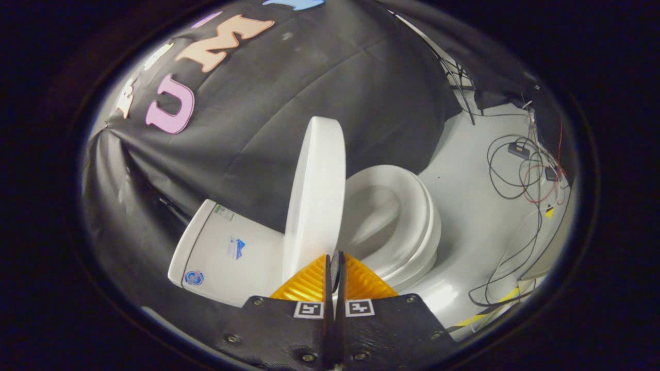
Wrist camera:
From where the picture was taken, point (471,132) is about 65.3 cm away.
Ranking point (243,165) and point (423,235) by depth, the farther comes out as point (243,165).
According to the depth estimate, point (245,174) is 66.8 cm from the camera.
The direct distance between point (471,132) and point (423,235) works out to 87.6 cm.
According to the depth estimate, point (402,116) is 60.9 cm from the camera.
